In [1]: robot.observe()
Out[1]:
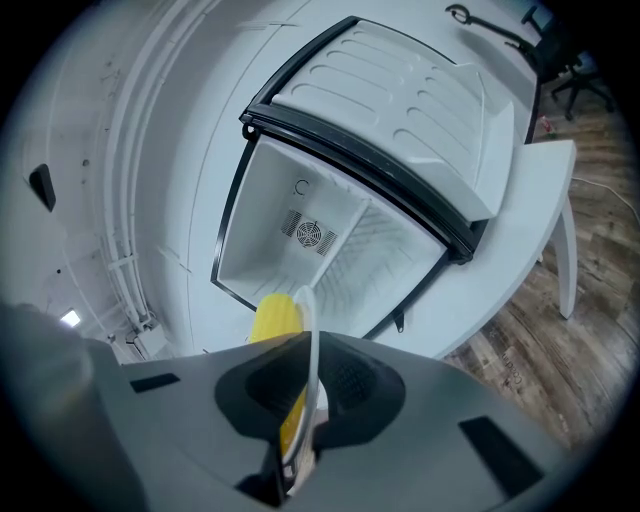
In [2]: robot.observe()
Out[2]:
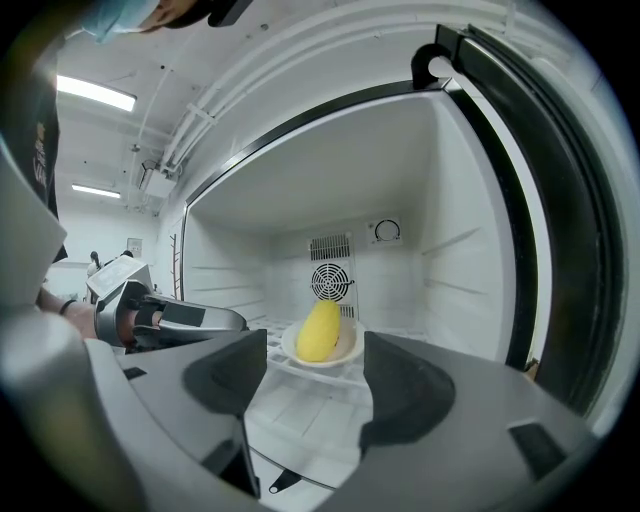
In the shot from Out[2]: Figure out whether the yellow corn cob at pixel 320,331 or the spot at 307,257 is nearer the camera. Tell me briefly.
Looks like the yellow corn cob at pixel 320,331.

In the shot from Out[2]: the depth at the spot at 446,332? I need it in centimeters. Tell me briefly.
11.6 cm from the camera.

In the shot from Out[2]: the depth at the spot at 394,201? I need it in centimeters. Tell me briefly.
Close to 22.4 cm.

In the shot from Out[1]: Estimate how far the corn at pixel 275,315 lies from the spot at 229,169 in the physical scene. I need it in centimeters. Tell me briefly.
roughly 118.1 cm

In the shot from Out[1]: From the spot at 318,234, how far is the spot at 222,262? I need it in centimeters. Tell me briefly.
About 29.3 cm.

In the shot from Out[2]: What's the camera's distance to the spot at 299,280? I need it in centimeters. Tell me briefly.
Roughly 34.4 cm from the viewpoint.

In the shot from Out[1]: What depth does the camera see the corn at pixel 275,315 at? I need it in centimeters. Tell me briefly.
Depth: 13.5 cm.

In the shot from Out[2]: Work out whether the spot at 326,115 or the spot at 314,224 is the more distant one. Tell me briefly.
I think the spot at 314,224.

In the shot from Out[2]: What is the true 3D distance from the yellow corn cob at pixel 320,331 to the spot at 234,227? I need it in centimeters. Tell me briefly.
It's about 27.0 cm.

